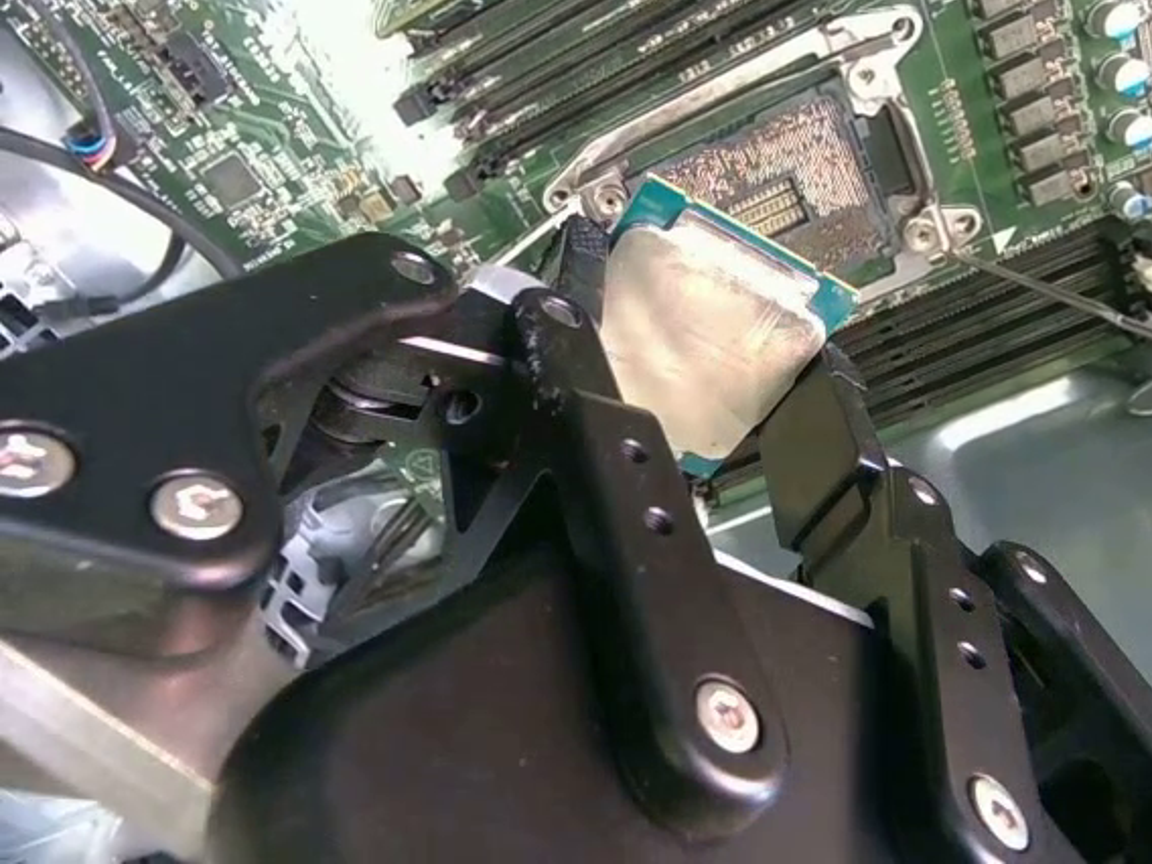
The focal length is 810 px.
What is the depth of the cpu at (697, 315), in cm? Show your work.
Physical size ≈ 4.4 cm
Edges: (608, 236), (784, 393)
Size in the image = sqrt((784 - 608)^2 + (393 - 236)^2) = 236 px
Distance from the camera = focal length * physical size / size in the image = 810 * 4.4 / 236 = 15.1 cm
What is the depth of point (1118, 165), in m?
0.209
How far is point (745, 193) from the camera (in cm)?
21.0
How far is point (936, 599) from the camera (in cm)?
9.1
